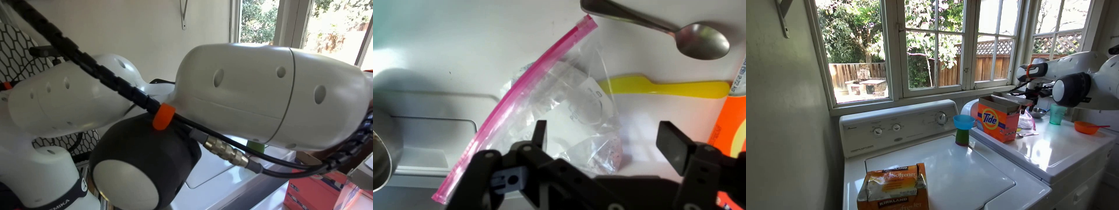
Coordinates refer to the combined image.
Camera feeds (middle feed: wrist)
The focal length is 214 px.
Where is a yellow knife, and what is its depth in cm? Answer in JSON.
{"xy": [664, 85], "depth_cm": 26.6}
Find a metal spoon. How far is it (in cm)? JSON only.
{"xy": [702, 42], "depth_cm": 23.2}
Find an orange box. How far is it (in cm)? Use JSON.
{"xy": [732, 125], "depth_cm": 26.0}
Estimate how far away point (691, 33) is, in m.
0.23
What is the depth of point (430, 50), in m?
0.25
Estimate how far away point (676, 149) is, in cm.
13.5
